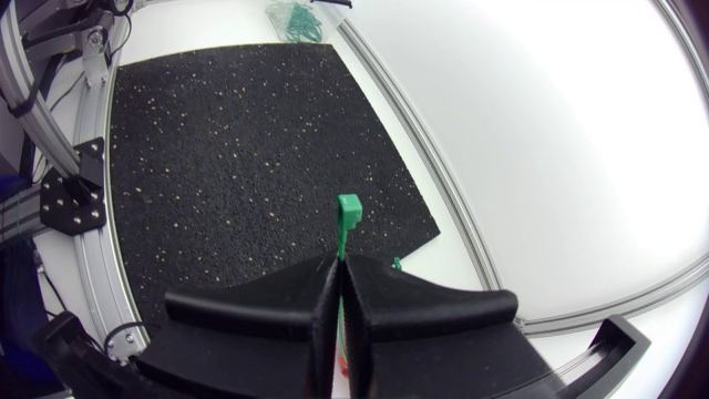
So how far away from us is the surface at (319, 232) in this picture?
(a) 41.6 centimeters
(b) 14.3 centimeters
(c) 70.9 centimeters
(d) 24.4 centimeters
a
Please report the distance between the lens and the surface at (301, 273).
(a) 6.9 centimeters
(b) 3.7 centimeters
a
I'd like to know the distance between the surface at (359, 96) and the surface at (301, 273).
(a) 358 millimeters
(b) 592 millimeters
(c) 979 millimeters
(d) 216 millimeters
b
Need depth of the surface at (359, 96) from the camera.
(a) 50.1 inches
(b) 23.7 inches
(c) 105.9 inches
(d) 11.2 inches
b
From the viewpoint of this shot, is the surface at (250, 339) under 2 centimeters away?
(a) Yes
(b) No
b
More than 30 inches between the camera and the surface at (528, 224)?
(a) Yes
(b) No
b
